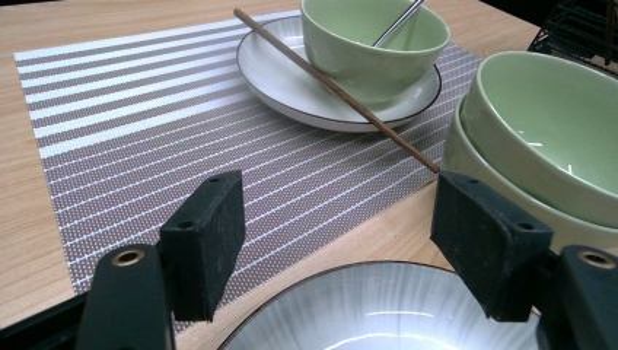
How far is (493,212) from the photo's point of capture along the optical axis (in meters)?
0.074

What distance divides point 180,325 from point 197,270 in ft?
0.349

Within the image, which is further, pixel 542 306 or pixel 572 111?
pixel 572 111

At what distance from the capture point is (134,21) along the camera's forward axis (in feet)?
1.150

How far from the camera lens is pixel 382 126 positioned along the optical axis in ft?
0.716

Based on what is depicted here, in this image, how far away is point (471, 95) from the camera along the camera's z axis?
17.5cm

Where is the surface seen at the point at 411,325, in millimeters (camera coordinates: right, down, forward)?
(49, 71, 148)

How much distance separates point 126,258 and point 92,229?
14.3cm

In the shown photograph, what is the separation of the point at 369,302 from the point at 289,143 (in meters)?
0.140

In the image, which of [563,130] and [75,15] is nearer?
[563,130]

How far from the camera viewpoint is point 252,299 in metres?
0.167

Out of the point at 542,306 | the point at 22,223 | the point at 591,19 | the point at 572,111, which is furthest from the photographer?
the point at 591,19

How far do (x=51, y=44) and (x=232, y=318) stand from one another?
319mm

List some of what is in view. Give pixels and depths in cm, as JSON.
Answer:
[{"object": "white ribbed plate", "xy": [379, 312], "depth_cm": 14.8}]

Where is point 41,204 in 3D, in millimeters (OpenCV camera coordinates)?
(-160, 18, 188)

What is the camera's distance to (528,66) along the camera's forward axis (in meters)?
0.205

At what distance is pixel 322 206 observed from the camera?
213mm

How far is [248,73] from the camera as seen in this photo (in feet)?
0.889
